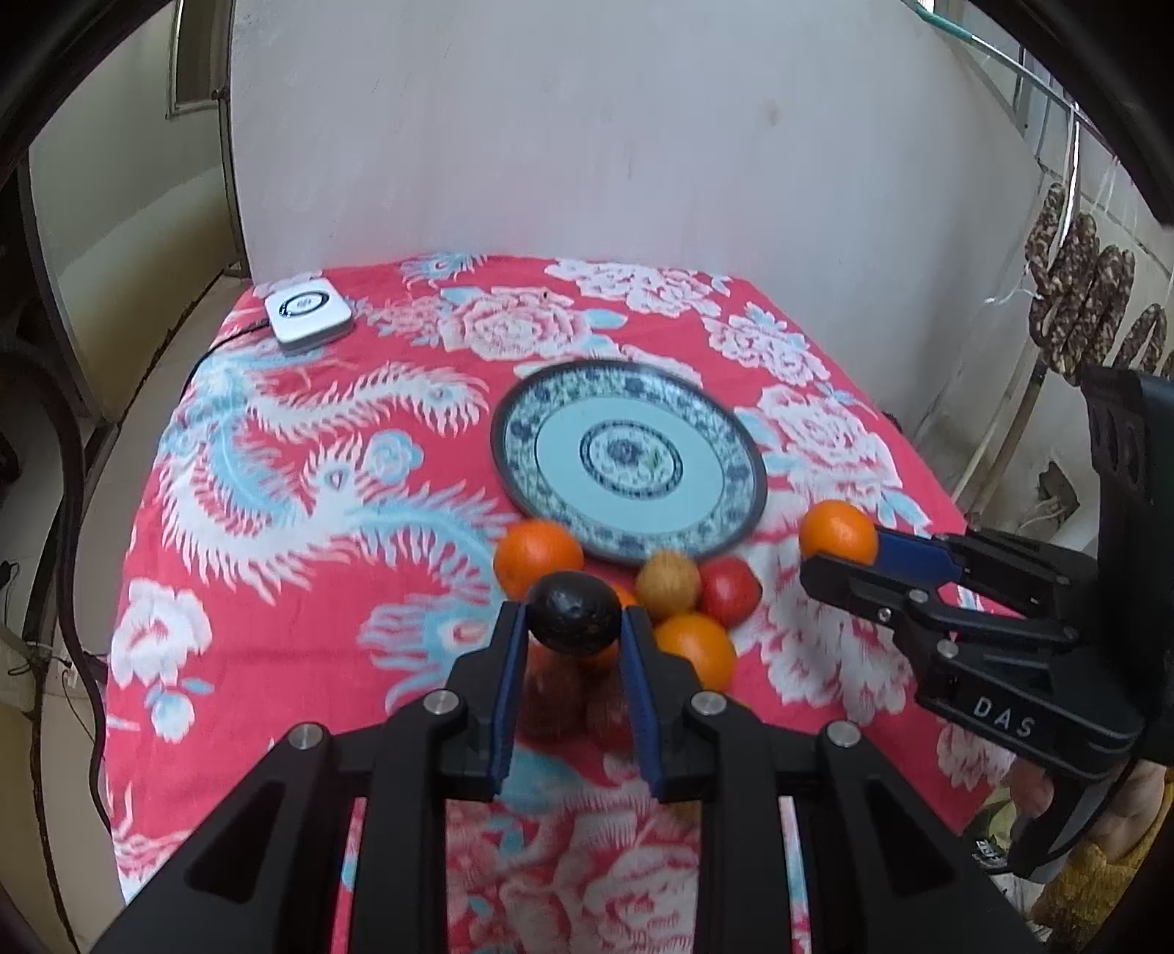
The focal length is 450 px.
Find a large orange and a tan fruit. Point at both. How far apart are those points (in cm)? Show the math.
Large orange: pixel (536, 548), depth ≈ 16.3 cm
Tan fruit: pixel (670, 577), depth ≈ 16.2 cm
Difference across the image ≈ 5.1 cm
Depth difference = 16.3 − 16.2 = 0.1 cm
Straight-line distance = √(difference across the image² + depth difference²) = √(5.1² + 0.1²) = 5.1 cm
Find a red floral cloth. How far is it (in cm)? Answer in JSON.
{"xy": [323, 511], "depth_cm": 19.1}
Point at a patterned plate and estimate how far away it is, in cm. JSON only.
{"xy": [617, 452], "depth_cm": 23.9}
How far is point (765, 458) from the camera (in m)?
0.259
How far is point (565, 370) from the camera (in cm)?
26.3
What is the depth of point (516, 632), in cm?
10.4
